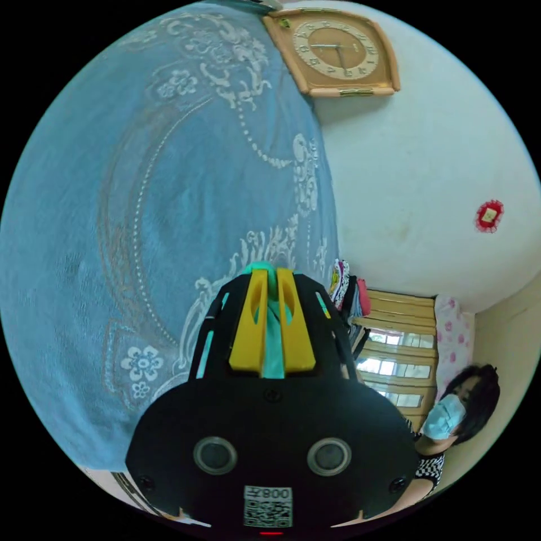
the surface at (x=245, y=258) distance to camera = 24.5 centimetres.
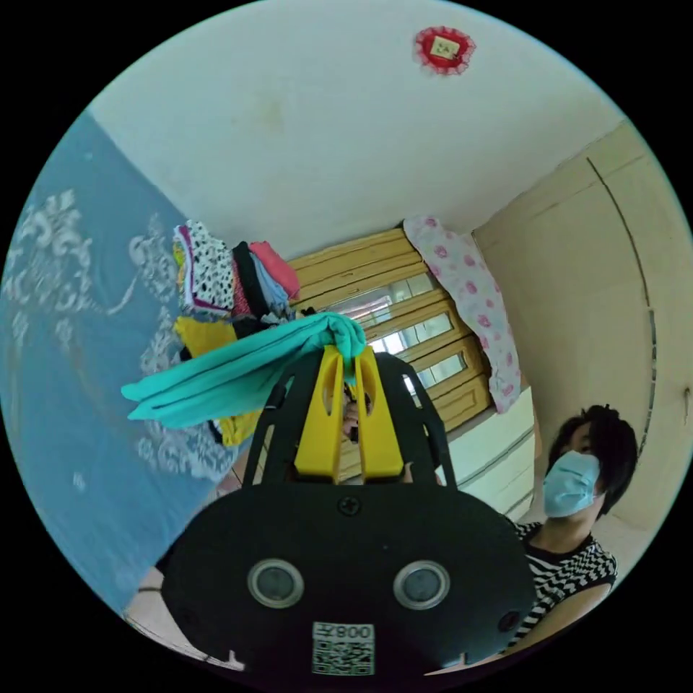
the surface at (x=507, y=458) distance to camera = 201.1 centimetres.
